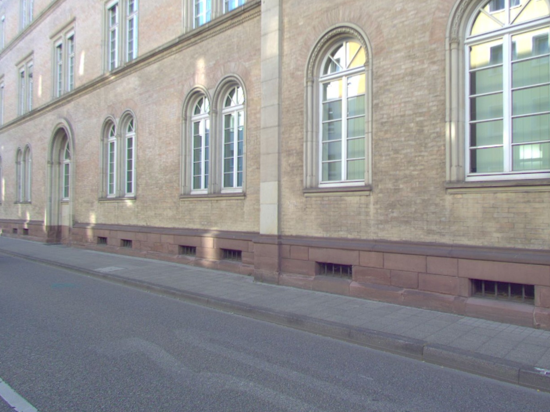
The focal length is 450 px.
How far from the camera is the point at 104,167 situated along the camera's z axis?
16.1 metres

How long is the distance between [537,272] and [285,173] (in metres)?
4.77

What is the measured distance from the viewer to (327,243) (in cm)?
791

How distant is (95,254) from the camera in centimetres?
1553

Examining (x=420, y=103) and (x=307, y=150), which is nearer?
(x=420, y=103)

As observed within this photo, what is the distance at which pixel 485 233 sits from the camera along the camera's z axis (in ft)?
19.4

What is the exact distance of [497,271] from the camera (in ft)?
18.7

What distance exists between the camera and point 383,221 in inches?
280

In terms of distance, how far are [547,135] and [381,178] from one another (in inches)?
95.6

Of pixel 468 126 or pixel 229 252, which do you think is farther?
pixel 229 252

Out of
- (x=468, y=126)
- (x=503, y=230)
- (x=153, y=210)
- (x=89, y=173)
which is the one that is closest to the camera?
(x=503, y=230)

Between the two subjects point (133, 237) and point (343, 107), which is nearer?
point (343, 107)

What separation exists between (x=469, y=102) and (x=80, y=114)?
1534cm

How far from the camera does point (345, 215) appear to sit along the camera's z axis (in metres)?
7.73

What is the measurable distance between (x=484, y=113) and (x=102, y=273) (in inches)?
361

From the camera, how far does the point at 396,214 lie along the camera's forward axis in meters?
6.94

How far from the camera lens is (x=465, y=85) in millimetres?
6261

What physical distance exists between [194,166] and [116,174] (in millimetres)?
4140

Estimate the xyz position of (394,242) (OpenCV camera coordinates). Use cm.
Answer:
(189, 56, 701)

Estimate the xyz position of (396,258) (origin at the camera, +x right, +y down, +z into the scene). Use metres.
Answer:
(1.87, 0.79, 6.84)

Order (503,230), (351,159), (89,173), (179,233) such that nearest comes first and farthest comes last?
(503,230), (351,159), (179,233), (89,173)

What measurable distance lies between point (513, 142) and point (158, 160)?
32.0 feet

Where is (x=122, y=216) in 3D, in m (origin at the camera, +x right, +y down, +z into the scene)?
(-4.85, 0.33, 14.76)
